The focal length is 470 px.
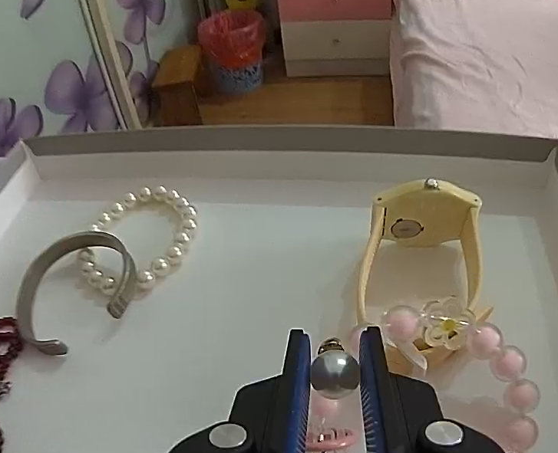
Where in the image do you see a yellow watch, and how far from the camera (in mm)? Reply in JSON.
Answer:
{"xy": [424, 225], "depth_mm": 198}

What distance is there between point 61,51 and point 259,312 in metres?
1.266

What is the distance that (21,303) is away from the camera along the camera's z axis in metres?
0.211

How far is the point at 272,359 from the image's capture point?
184 millimetres

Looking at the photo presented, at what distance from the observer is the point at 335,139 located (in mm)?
242

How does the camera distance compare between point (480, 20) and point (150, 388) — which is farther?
point (480, 20)

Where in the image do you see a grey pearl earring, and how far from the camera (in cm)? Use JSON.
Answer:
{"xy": [333, 374], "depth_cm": 11.6}

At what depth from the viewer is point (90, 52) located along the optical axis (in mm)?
1304

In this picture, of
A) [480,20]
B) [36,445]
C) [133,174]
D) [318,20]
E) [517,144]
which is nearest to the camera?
[36,445]

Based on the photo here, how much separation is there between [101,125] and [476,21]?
1.163 metres

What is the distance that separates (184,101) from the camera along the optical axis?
63.34 inches

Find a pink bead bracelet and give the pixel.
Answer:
(491, 386)

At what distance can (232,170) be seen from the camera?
0.260 m

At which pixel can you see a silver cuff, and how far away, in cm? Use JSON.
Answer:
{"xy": [61, 285], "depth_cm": 22.7}

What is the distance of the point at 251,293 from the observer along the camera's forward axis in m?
0.209

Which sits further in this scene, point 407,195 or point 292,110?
point 292,110

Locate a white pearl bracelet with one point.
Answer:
(150, 241)

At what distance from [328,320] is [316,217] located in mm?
61

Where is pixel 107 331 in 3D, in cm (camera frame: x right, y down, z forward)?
(-7.9, 4.8, 20.4)

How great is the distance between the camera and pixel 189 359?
0.188 m

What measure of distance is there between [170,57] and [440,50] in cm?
108.4

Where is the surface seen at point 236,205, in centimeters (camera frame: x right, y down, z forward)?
(-2.3, -1.1, 24.9)
